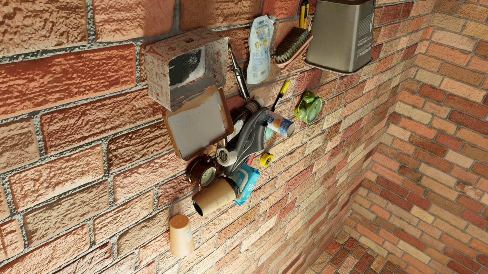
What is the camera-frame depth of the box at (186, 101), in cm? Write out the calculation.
Opposite edges: (183, 32), (190, 158)
Actual size parallel to the image plane: about 28.8 cm
Size in pixels = sqrt((190 - 183)^2 + (158 - 32)^2) = 126 px
Focal length: about 350 px
Depth = focal length * actual size / size in pixels = 350 * 28.8 / 126 = 80.0 cm
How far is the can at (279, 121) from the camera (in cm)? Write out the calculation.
Opposite edges: (266, 118), (293, 131)
Actual size parallel to the image plane: about 10.0 cm
Size in pixels = sqrt((293 - 266)^2 + (131 - 118)^2) = 30 px
Depth = focal length * actual size / size in pixels = 350 * 10.0 / 30 = 116.7 cm
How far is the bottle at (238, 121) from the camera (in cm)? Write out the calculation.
Opposite edges: (259, 97), (218, 144)
Actual size parallel to the image plane: about 19.2 cm
Size in pixels = sqrt((259 - 218)^2 + (144 - 97)^2) = 62 px
Depth = focal length * actual size / size in pixels = 350 * 19.2 / 62 = 108.4 cm
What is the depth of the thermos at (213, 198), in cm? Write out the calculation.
Opposite edges: (194, 206), (236, 184)
Actual size parallel to the image plane: about 15.3 cm
Size in pixels = sqrt((236 - 194)^2 + (206 - 184)^2) = 47 px
Depth = focal length * actual size / size in pixels = 350 * 15.3 / 47 = 113.9 cm
